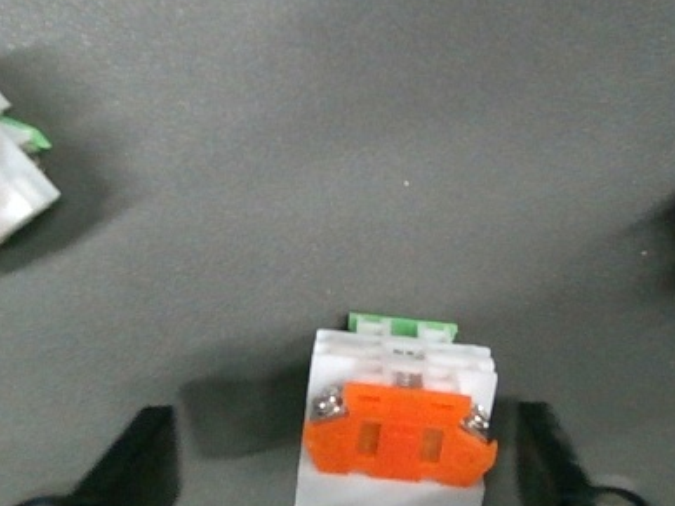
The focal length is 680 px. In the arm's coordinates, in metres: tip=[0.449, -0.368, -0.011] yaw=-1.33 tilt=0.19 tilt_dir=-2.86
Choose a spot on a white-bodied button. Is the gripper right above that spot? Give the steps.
White-bodied button: pixel (395, 449)
Spot straight below the gripper: (349, 456)
Offset right in the image: about 0.012 m
Offset up in the image: about 0.024 m
Image right, in the arm's axes = (cos(yaw), sin(yaw)) = (cos(-1.33), sin(-1.33)) = (0.238, -0.971)
Image up, in the arm's axes = (-sin(yaw), cos(yaw)) = (0.971, 0.238)
Move = offset right * image right + offset up * image up = 0.012 * (0.238, -0.971) + 0.024 * (0.971, 0.238) = (0.026, -0.006) m
Target = tip + move = (0.449, -0.368) + (0.026, -0.006) = (0.475, -0.374) m
Distance to move = sqrt(0.026^2 + (-0.006)^2) = 0.027 m
Lined up (within 0.02 m)? 0.027 >= 0.02, so no
